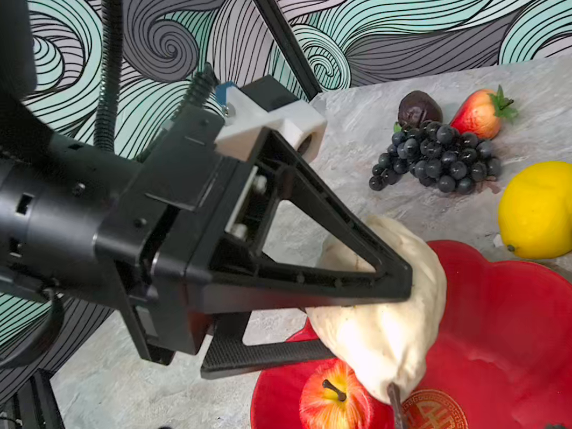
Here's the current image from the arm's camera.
Is it more than 8.4 inches from the camera to the point at column 450, row 144? Return a boolean.
true
Quick check: how far is the point at column 392, row 201 from the red apple seen at column 345, row 424 (inches)? A rough figure will do. Tell me briefly.
About 11 inches.
How far away does the red apple seen at column 345, row 424 sit from the point where this was shot (inches)? A rough figure will do. Tell me briefly.
8 inches or so.
By how much does the camera's distance to the point at column 403, row 198 exceed its distance to the point at column 516, row 299 (inches)? A rough figure will do. Answer in a sentence.
The point at column 403, row 198 is 8 inches farther back.
Can you tell me whether the point at column 364, row 331 or the point at column 392, row 201 is closer to the camera? Tell me briefly.
The point at column 364, row 331, it seems.
Which is closer: the point at column 34, row 256, the point at column 27, row 419? Tell me briefly.
Looks like the point at column 34, row 256.
what's the real distance the point at column 364, row 331 to the point at column 403, row 198
Measure in inches. A rough figure will do. Answer in a sentence.
It's about 12 inches.
